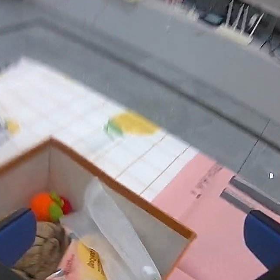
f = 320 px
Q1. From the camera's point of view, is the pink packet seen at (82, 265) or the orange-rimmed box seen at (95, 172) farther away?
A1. the orange-rimmed box

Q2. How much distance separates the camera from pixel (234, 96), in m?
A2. 1.694 m

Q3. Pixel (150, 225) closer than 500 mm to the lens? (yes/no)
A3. yes

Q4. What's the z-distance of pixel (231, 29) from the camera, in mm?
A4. 1680 mm

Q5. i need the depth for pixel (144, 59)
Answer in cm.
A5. 183.5 cm

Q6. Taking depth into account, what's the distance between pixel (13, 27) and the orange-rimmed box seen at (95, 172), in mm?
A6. 1788 mm

